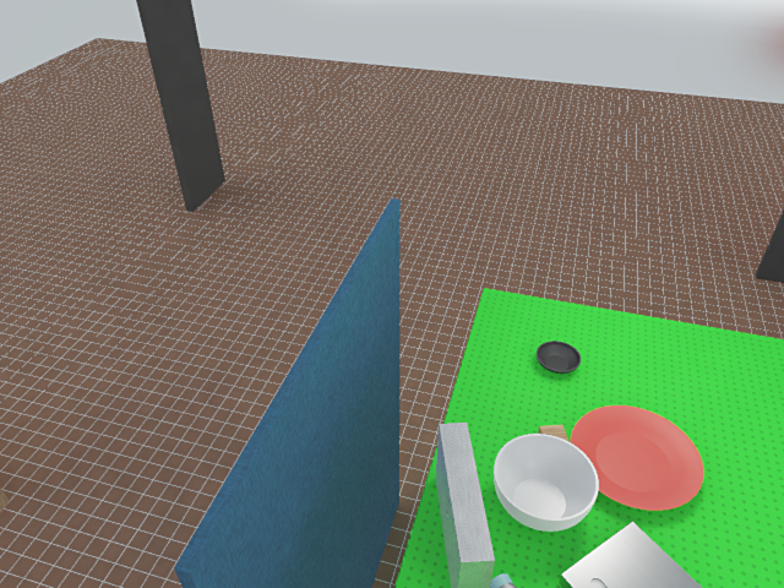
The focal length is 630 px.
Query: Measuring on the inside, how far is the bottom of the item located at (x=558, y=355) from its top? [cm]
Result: 2.0 centimetres.
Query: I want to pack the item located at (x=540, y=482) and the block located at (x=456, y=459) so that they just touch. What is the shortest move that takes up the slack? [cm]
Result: 3.7 centimetres.
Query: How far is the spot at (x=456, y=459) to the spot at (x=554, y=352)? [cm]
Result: 42.7 centimetres.
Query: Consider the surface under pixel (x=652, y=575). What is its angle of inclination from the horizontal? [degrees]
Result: 0°.
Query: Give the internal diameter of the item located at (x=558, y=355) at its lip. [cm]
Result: 7.7 centimetres.
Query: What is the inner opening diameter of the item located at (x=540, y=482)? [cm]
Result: 14.3 centimetres.
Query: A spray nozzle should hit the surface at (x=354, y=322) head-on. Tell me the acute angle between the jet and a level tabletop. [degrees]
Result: 0°.
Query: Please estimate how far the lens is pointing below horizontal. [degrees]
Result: 39°.
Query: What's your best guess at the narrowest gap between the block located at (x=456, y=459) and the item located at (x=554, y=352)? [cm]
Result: 27.9 centimetres.
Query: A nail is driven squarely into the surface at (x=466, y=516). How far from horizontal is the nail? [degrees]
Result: 90°.
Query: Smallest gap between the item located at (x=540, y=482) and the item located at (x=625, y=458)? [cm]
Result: 1.3 centimetres.
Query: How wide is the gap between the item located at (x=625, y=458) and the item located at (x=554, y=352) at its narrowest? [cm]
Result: 9.3 centimetres.
